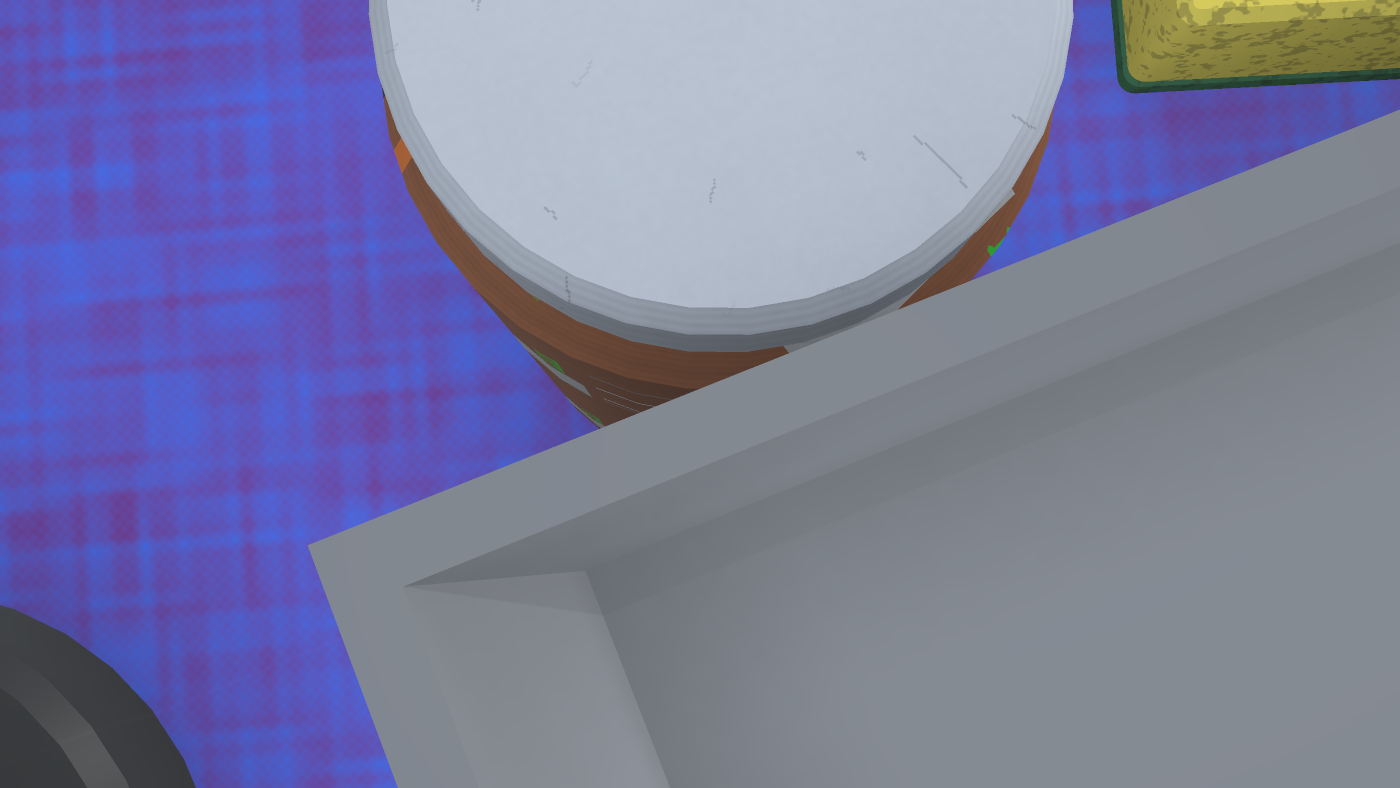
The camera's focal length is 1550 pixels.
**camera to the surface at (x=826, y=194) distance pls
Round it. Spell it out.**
Thirteen centimetres

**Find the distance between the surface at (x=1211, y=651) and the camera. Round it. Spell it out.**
Twenty-seven centimetres

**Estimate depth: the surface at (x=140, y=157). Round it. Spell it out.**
Twenty-nine centimetres

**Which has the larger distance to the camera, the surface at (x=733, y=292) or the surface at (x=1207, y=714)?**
The surface at (x=1207, y=714)

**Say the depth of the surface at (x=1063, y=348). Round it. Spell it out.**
Fifteen centimetres

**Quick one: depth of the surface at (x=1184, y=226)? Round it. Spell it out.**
Eleven centimetres

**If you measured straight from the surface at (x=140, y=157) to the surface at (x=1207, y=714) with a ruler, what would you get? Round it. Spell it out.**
Twenty-two centimetres

